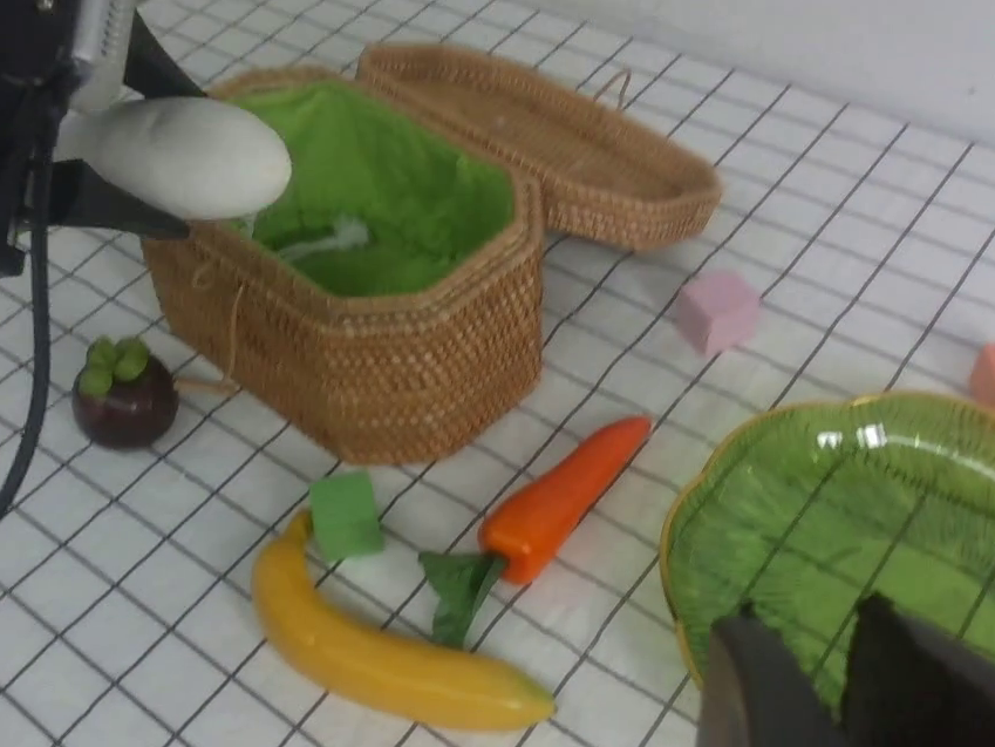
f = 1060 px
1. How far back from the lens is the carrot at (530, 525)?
It's roughly 56.5 centimeters from the lens.
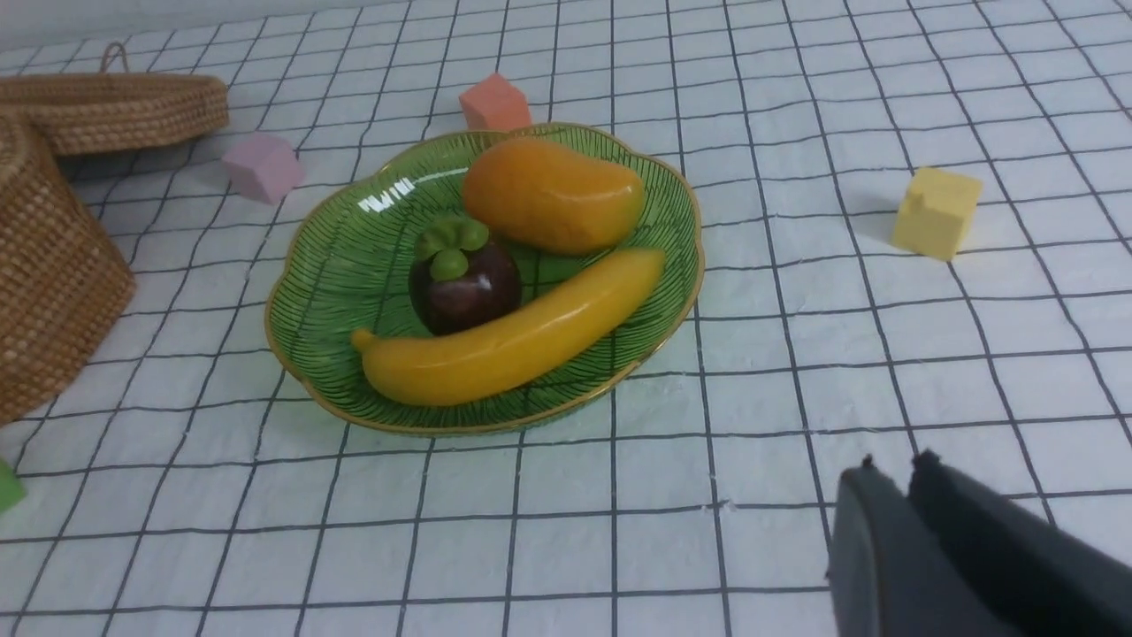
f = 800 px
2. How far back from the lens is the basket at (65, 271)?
It's roughly 47.8 centimeters from the lens.
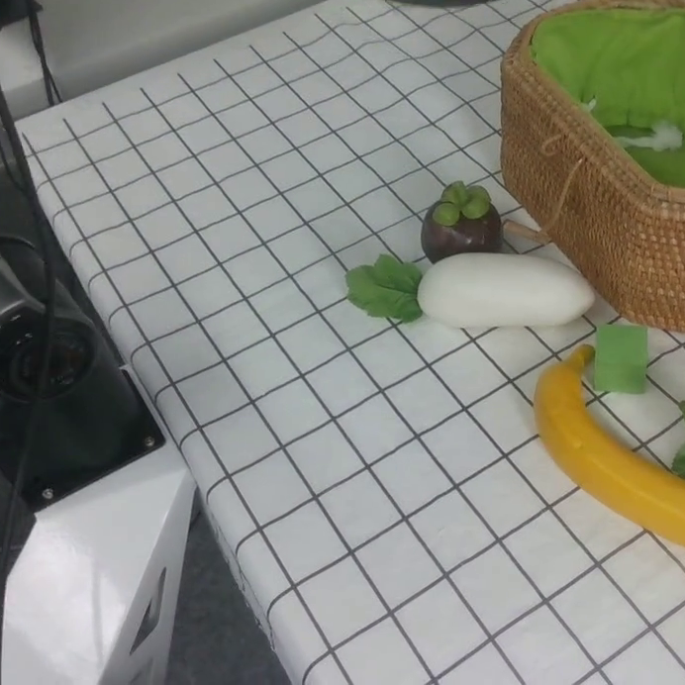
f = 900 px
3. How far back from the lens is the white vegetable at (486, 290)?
It's roughly 64.3 centimeters from the lens.
